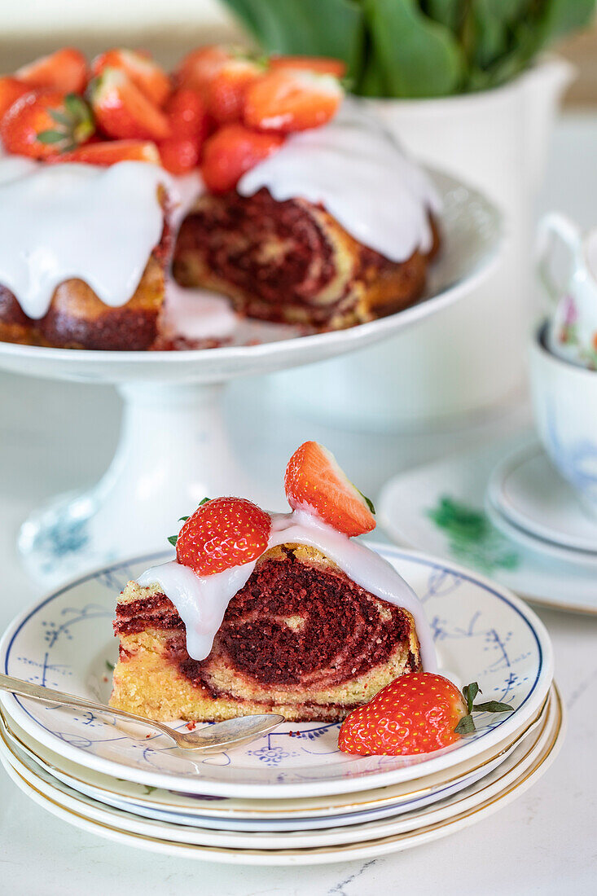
Looking at this photo, what's the depth of the teacup handle at <545, 248>?
=> 674 millimeters
How far is the cake stand base at <139, 483> from where the picture was taken?
=> 676 millimeters
Figure out whether the whole strawberry at <413, 717> or the white ceramic vase is nearer the camera.
=> the whole strawberry
Tell me the depth offset from the spot at pixel <533, 525> to the spot at pixel <406, 34>.
=> 124 millimeters
The white ceramic vase at <495, 307> from the whole strawberry at <413, 717>, distance?
=> 370 millimeters
